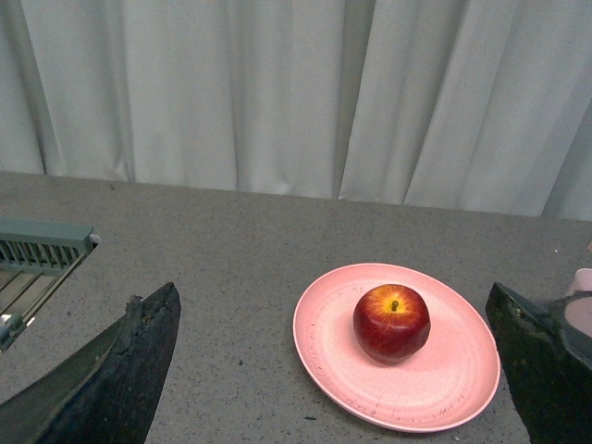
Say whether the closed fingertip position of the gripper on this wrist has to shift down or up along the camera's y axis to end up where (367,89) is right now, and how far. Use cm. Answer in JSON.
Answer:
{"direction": "up", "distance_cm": 24.1}

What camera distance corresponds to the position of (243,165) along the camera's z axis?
72.1 cm

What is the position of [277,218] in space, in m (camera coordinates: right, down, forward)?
(-0.033, -0.016, 0.661)

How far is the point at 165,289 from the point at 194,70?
0.61 meters

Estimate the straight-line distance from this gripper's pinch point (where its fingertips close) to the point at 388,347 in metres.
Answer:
0.30

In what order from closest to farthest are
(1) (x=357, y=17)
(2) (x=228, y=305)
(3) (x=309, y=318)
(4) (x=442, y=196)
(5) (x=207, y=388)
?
1. (5) (x=207, y=388)
2. (3) (x=309, y=318)
3. (2) (x=228, y=305)
4. (1) (x=357, y=17)
5. (4) (x=442, y=196)

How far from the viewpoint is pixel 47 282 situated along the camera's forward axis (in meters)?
0.59

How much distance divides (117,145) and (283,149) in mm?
335

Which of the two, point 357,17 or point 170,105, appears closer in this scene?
point 357,17

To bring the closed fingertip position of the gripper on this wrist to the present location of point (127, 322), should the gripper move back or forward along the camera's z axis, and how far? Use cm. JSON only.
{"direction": "back", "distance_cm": 2.2}

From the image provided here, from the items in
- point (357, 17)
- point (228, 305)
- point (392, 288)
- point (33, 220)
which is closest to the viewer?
point (392, 288)

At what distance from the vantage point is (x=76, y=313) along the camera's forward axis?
18.11 inches

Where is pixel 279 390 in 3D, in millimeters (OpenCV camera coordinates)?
(-16, 169, 380)

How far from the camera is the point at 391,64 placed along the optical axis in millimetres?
575

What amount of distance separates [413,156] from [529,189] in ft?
0.75

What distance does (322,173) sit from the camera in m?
0.70

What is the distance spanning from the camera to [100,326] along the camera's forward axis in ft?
1.45

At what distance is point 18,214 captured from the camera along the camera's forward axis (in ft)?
2.12

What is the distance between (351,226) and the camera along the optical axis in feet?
2.13

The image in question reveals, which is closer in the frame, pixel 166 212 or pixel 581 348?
pixel 581 348

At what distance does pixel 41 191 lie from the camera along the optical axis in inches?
27.91

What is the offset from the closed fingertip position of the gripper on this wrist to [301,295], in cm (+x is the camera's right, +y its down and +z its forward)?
(-0.3, 7.3, 39.7)

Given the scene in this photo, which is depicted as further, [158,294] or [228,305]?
[228,305]

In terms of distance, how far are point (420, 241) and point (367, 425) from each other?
343mm

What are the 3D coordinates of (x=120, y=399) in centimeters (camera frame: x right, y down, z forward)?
(-3.4, 3.3, 7.1)

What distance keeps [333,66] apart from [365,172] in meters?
0.20

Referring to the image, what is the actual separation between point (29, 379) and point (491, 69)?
28.69 inches
